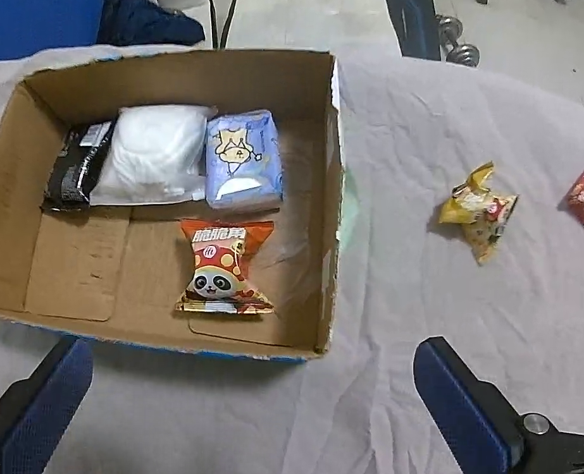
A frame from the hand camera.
**Question:** If I'm looking through this camera, how far away is the yellow snack bag at x=479, y=216?
**Answer:** Estimated at 346 mm.

**Question:** Tell me the distance from the viewpoint to the black packet at x=74, y=175.
**Answer:** It's 355 mm away.

**Question:** How far away does the blue tissue pack at x=242, y=162 sit from the point where this was shot?
**Answer:** Roughly 359 mm from the viewpoint.

**Question:** Give me the range from the camera to the white soft pack at x=157, y=156.
**Answer:** The white soft pack at x=157, y=156 sits about 338 mm away.

